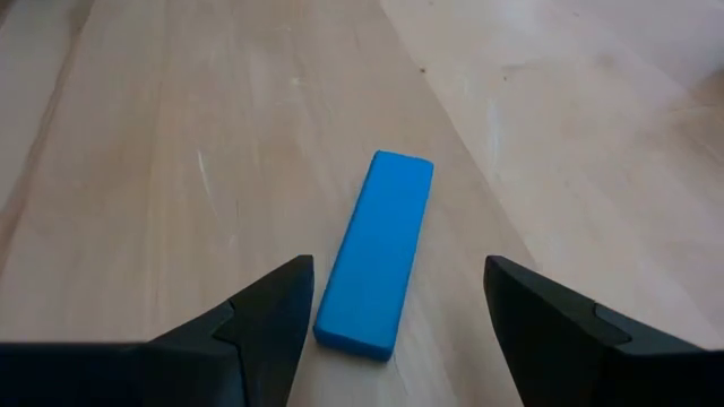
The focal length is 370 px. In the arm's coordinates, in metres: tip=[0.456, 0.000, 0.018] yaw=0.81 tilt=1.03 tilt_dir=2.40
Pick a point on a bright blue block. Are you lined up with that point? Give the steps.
Bright blue block: at (376, 251)
Spot straight below the gripper: (397, 284)
Error right in the picture ~ -0.007 m
Error up in the picture ~ 0.011 m
Picture right, in the arm's axes = (cos(yaw), sin(yaw)) = (cos(0.81), sin(0.81)) = (0.689, 0.724)
Picture up, in the arm's axes = (-sin(yaw), cos(yaw)) = (-0.724, 0.689)
Move = error right * picture right + error up * picture up = -0.007 * (0.689, 0.724) + 0.011 * (-0.724, 0.689) = (-0.013, 0.003) m
New position = tip + move = (0.456, 0.000) + (-0.013, 0.003) = (0.443, 0.003) m
Distance to move = sqrt((-0.013)**2 + 0.003**2) = 0.013 m
Lined up (within 0.02 m)? 0.013 < 0.02, so yes
